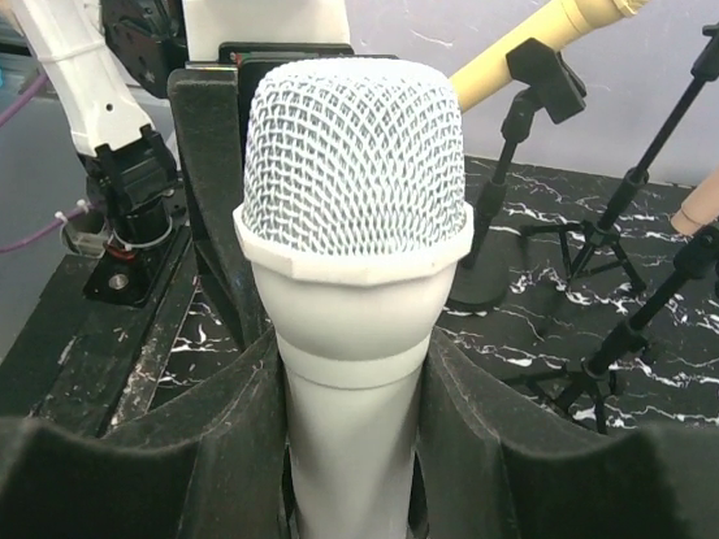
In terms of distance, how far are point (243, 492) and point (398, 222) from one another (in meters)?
0.050

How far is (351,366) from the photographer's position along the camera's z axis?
0.333 ft

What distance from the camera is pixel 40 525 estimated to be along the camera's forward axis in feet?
0.115

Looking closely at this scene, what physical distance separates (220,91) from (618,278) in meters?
0.602

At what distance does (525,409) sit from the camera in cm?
8.4

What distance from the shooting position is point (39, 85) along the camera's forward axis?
1.565 feet

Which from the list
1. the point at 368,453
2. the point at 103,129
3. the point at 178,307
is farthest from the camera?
the point at 178,307

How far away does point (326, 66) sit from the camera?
0.088 m

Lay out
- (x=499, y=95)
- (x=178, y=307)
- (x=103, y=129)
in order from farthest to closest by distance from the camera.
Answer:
(x=499, y=95) > (x=178, y=307) > (x=103, y=129)

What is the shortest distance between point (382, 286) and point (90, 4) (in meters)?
0.464

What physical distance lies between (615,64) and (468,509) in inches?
30.22

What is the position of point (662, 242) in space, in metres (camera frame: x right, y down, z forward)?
(0.409, -0.037, 0.682)

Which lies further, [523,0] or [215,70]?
[523,0]

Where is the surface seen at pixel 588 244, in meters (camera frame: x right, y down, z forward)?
(0.248, -0.027, 0.550)

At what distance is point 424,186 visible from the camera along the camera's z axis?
0.086m

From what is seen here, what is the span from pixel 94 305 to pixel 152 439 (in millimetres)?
544

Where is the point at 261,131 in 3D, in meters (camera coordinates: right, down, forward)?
(-0.017, -0.024, 0.088)

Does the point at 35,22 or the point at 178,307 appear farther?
the point at 178,307

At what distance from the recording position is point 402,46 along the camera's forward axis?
0.703 meters

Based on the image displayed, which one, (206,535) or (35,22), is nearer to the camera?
(206,535)

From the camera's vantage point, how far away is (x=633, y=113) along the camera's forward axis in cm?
73.9

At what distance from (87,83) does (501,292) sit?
0.474m

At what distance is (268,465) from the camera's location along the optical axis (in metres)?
0.099
